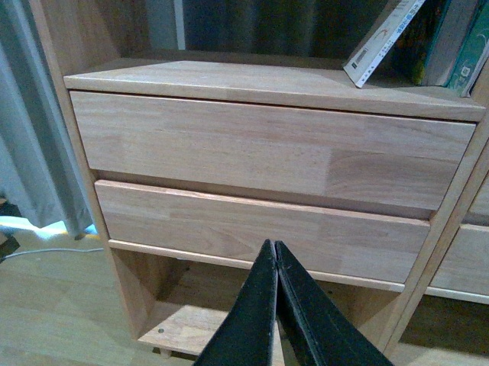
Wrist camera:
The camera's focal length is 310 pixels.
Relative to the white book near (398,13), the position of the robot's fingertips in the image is lower.
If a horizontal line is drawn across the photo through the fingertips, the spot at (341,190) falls above it.
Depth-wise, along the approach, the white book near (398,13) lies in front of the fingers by 38 cm.
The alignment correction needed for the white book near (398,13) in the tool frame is 20 cm to the right and 7 cm up.
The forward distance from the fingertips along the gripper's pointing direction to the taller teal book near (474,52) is 33 cm.
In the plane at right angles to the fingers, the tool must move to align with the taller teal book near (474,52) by 28 cm to the right and 3 cm up.
